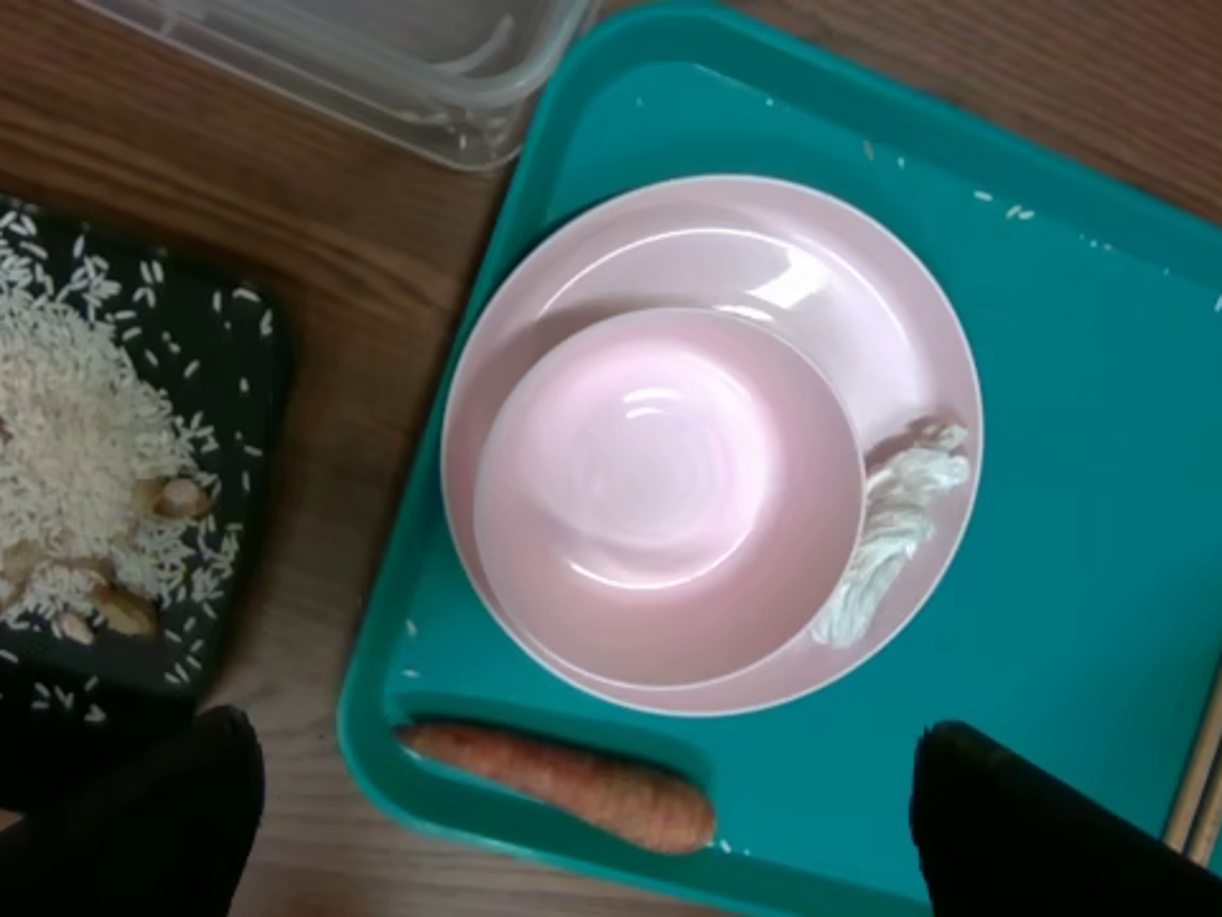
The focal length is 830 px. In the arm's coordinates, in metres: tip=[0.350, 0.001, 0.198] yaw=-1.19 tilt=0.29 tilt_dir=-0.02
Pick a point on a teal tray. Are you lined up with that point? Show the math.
Teal tray: at (1157, 334)
Where the gripper would land: (521, 456)
Gap right in the picture ≈ 0.238 m
Gap up in the picture ≈ 0.043 m
Picture right, in the arm's axes = (cos(yaw), sin(yaw)) = (cos(-1.19), sin(-1.19)) = (0.372, -0.928)
Picture up, in the arm's axes = (-sin(yaw), cos(yaw)) = (0.928, 0.372)
Move = gap right × picture right + gap up × picture up = 0.238 × (0.372, -0.928) + 0.043 × (0.928, 0.372) = (0.128, -0.205) m
New position = tip + move = (0.350, 0.001) + (0.128, -0.205) = (0.478, -0.204) m
Distance to move = √(0.128² + (-0.205)²) = 0.242 m
Lined up (within 0.02 m)? 0.242 ≥ 0.02, so no
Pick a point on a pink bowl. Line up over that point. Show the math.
Pink bowl: at (670, 482)
Where the gripper would land: (521, 456)
Gap right in the picture ≈ 0.052 m
Gap up in the picture ≈ -0.011 m
Picture right, in the arm's axes = (cos(yaw), sin(yaw)) = (cos(-1.19), sin(-1.19)) = (0.372, -0.928)
Picture up, in the arm's axes = (-sin(yaw), cos(yaw)) = (0.928, 0.372)
Move = gap right × picture right + gap up × picture up = 0.052 × (0.372, -0.928) + (-0.011) × (0.928, 0.372) = (0.009, -0.052) m
New position = tip + move = (0.350, 0.001) + (0.009, -0.052) = (0.359, -0.051) m
Distance to move = √(0.009² + (-0.052)²) = 0.053 m
Lined up to begin with (within 0.02 m)? 0.053 ≥ 0.02, so no
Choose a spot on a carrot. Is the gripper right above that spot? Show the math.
Carrot: at (625, 798)
Where the gripper would land: (521, 456)
Gap right in the picture ≈ 0.037 m
Gap up in the picture ≈ -0.127 m
Picture right, in the arm's axes = (cos(yaw), sin(yaw)) = (cos(-1.19), sin(-1.19)) = (0.372, -0.928)
Picture up, in the arm's axes = (-sin(yaw), cos(yaw)) = (0.928, 0.372)
Move = gap right × picture right + gap up × picture up = 0.037 × (0.372, -0.928) + (-0.127) × (0.928, 0.372) = (-0.104, -0.082) m
New position = tip + move = (0.350, 0.001) + (-0.104, -0.082) = (0.246, -0.081) m
Distance to move = √((-0.104)² + (-0.082)²) = 0.132 m
Lined up (within 0.02 m)? 0.132 ≥ 0.02, so no
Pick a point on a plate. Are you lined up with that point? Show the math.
Plate: at (749, 245)
Where the gripper would land: (521, 456)
Gap right in the picture ≈ 0.076 m
Gap up in the picture ≈ 0.071 m
Picture right, in the arm's axes = (cos(yaw), sin(yaw)) = (cos(-1.19), sin(-1.19)) = (0.372, -0.928)
Picture up, in the arm's axes = (-sin(yaw), cos(yaw)) = (0.928, 0.372)
Move = gap right × picture right + gap up × picture up = 0.076 × (0.372, -0.928) + 0.071 × (0.928, 0.372) = (0.094, -0.044) m
New position = tip + move = (0.350, 0.001) + (0.094, -0.044) = (0.444, -0.043) m
Distance to move = √(0.094² + (-0.044)²) = 0.104 m
Lined up (within 0.02 m)? 0.104 ≥ 0.02, so no
